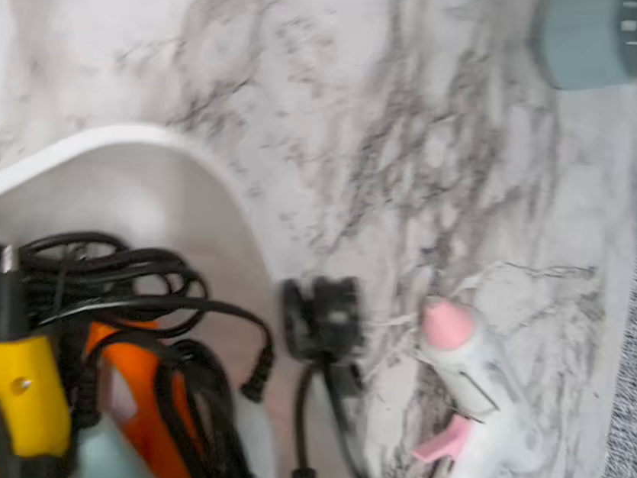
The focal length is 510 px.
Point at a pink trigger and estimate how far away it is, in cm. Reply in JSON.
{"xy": [448, 442], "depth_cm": 33.4}
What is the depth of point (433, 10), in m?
0.31
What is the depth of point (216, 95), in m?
0.24
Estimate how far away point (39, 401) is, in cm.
14.4
